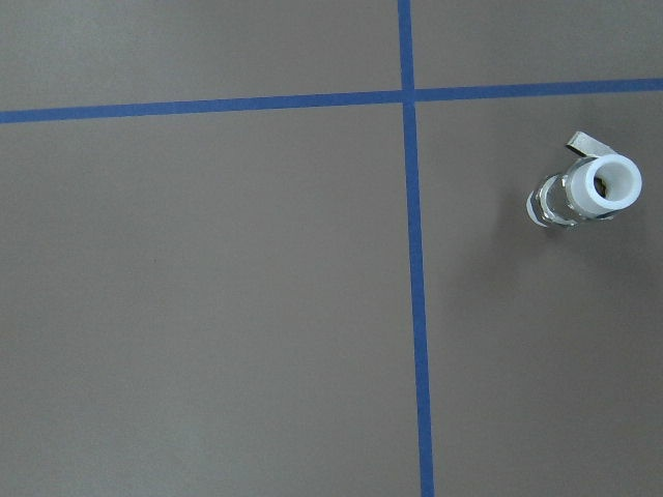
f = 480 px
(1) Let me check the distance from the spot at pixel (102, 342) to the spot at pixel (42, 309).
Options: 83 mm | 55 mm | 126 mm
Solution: 55 mm
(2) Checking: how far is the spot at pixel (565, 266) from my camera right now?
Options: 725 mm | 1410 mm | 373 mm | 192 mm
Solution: 373 mm
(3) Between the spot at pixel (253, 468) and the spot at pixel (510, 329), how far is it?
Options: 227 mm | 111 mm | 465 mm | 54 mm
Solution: 227 mm
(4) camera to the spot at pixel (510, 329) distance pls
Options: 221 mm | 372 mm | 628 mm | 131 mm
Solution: 372 mm
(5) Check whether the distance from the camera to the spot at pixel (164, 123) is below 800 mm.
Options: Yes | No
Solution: Yes
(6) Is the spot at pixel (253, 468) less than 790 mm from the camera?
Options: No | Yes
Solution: Yes
